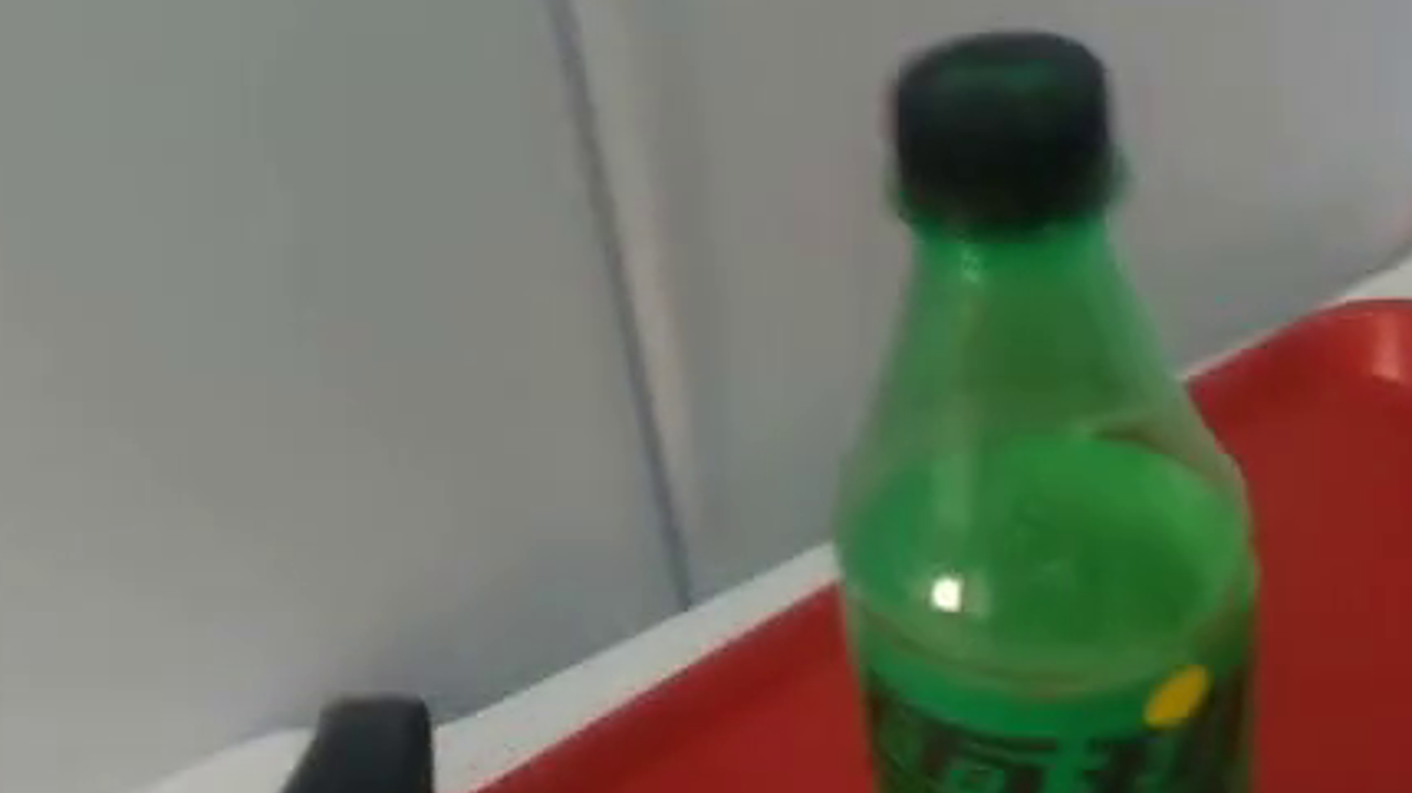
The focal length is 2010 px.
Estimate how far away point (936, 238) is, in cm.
27.0
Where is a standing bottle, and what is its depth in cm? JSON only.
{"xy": [1035, 537], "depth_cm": 28.8}
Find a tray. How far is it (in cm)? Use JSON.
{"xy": [1400, 537], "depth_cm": 52.1}
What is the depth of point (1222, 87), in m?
0.595
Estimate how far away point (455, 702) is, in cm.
57.3
